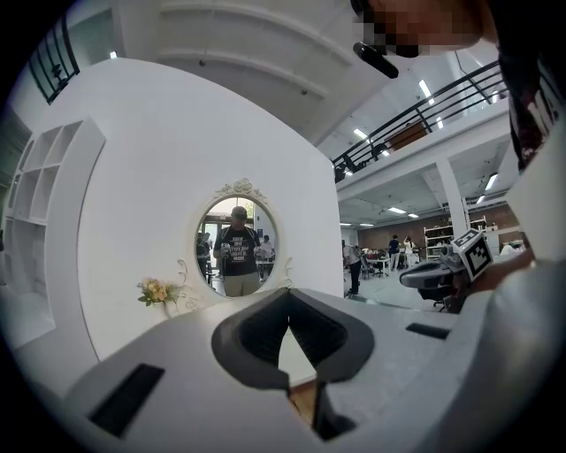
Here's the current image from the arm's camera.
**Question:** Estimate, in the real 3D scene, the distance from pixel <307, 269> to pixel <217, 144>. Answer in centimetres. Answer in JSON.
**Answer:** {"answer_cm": 97.3}

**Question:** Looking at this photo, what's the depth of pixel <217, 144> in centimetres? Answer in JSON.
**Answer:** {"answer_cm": 69.4}

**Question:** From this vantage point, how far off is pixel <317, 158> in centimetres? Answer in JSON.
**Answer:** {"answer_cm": 111.0}

